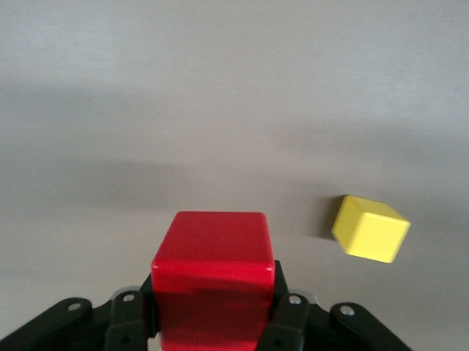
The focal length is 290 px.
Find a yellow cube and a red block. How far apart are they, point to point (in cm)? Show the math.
Yellow cube: pixel (370, 230), depth: about 28.0 cm
Red block: pixel (214, 267), depth: about 11.3 cm
Gap across the image: about 14.3 cm
Depth gap = 28.0 - 11.3 = 16.7 cm
Total distance = sqrt(gap across the image^2 + depth gap^2) = sqrt(14.3^2 + 16.7^2) = 22.0 cm
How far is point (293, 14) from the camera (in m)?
0.272
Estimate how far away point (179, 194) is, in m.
0.329
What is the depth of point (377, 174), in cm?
31.8
